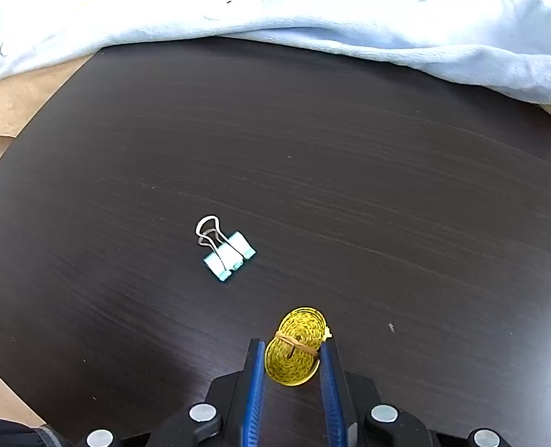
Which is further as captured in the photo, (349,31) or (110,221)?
(349,31)

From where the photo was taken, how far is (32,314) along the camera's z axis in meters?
0.186

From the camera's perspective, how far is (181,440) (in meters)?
0.064

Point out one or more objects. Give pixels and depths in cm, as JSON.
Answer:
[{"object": "dark round table", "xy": [345, 158], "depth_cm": 22.4}, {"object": "yellow rolled tape measure", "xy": [297, 353], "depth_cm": 11.8}, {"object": "teal binder clip", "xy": [227, 254], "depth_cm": 18.1}]

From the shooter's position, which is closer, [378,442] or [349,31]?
[378,442]

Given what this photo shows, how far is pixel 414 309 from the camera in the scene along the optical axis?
16.3cm

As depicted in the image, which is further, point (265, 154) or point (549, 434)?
point (265, 154)

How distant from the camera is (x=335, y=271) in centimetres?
18.0

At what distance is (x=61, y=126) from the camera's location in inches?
11.82

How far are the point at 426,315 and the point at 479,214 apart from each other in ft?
0.268

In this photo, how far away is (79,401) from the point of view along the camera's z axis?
0.501ft

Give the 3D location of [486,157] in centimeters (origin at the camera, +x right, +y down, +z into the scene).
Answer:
(15.6, -5.4, 21.5)

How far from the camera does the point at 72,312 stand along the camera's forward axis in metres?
0.184

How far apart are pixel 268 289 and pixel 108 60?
1.253 feet

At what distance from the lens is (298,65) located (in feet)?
0.965

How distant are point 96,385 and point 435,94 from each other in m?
0.332

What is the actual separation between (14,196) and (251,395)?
1.014 feet

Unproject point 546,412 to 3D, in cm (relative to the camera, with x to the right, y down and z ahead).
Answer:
(15.0, 9.8, 11.9)
